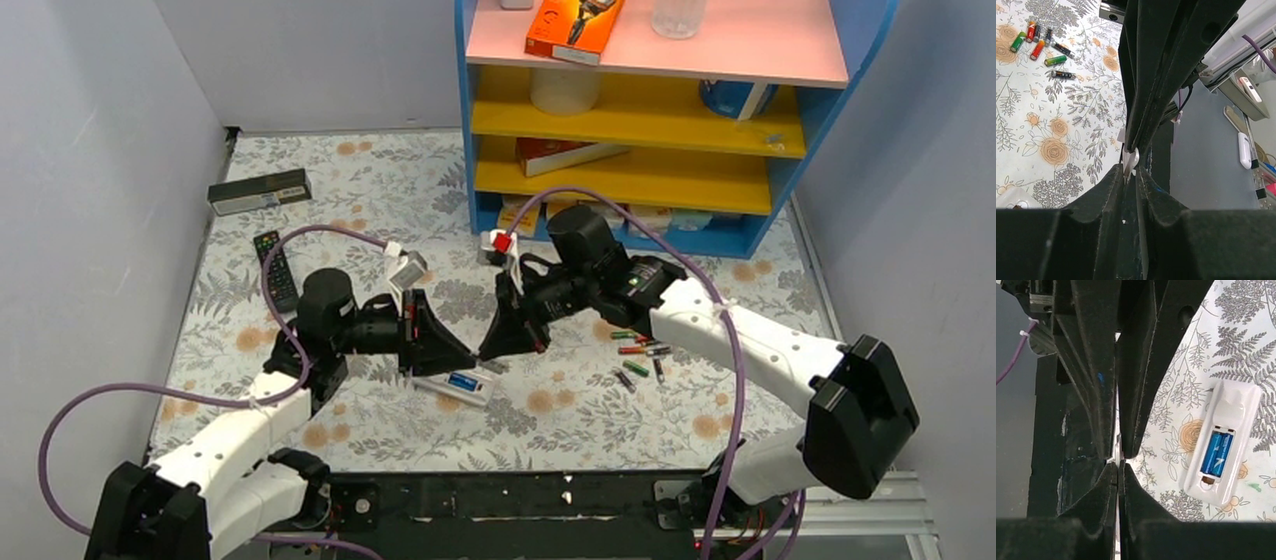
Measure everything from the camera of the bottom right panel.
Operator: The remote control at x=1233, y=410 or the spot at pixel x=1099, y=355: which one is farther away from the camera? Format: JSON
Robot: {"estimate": "remote control at x=1233, y=410"}
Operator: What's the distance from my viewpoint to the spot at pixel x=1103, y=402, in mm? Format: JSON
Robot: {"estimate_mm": 137}
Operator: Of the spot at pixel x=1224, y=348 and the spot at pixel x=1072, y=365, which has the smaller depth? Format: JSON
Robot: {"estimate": "spot at pixel x=1072, y=365"}
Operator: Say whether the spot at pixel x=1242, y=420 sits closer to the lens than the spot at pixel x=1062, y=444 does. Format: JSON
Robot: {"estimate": true}
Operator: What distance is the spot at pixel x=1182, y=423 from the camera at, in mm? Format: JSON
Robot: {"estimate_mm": 341}
